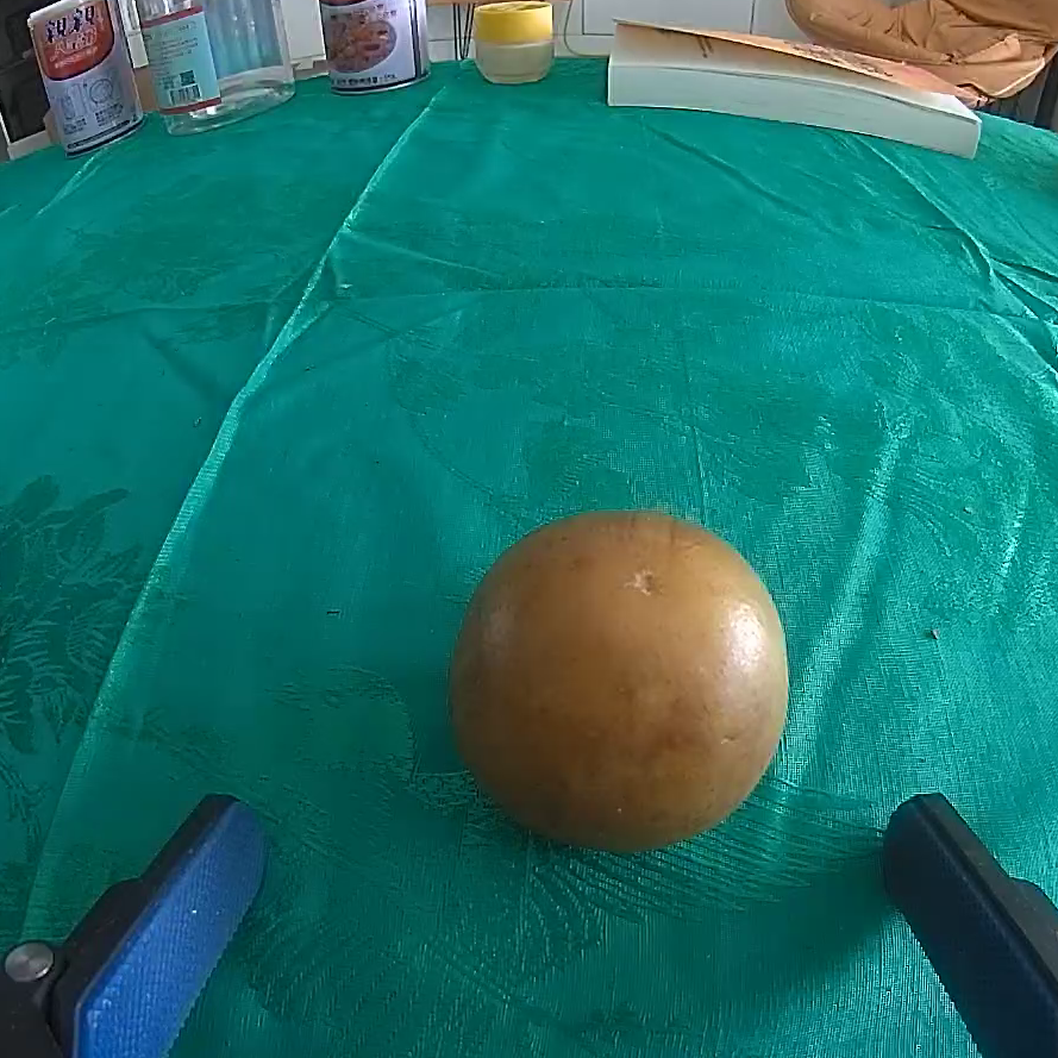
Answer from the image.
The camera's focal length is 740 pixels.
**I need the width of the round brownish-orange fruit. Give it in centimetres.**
Approx. 4.4 centimeters.

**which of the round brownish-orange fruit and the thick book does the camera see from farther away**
The thick book.

